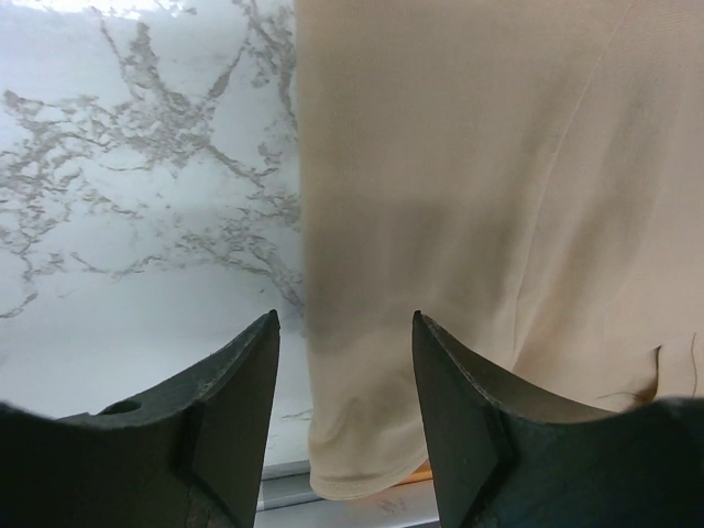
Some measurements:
Q: is the gripper right of the cloth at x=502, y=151
A: no
